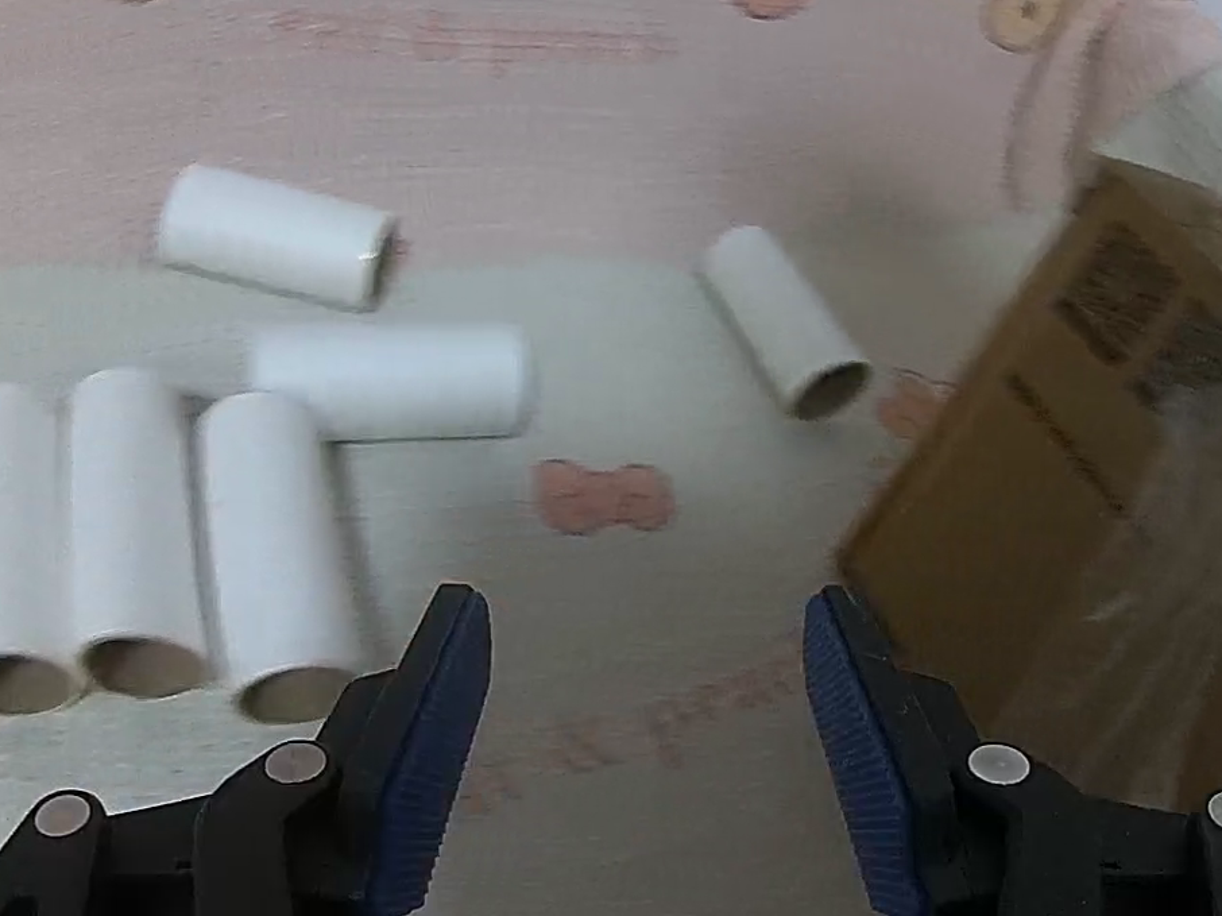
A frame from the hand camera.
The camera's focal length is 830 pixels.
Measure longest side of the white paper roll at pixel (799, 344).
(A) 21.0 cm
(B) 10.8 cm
(B)
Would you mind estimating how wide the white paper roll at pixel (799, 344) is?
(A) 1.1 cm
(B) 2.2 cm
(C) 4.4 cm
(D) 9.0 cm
(C)
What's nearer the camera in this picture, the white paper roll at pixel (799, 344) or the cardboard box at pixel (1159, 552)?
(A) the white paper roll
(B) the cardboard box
(B)
